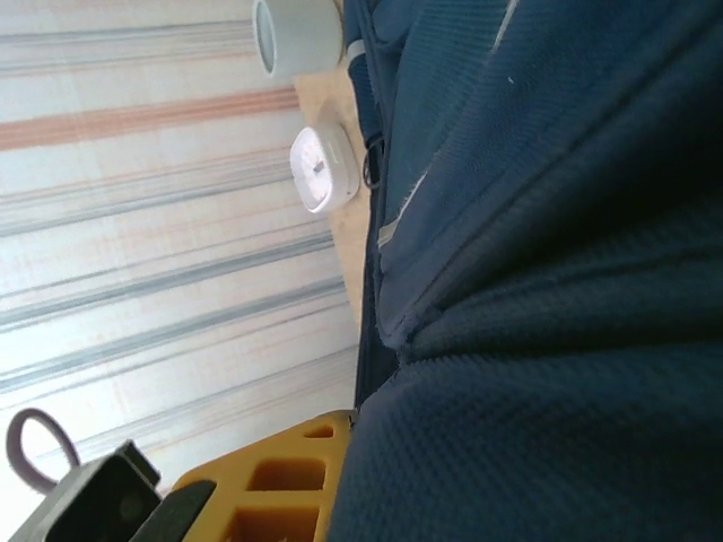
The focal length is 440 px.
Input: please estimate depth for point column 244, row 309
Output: approx. 66.4 cm
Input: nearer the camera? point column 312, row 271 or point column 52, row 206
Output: point column 52, row 206
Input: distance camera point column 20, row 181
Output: approx. 55.7 cm
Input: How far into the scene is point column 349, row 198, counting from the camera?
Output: approx. 51.3 cm
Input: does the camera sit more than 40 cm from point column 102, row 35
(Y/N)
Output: Y
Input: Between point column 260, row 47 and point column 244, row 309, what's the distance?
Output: approx. 36.4 cm
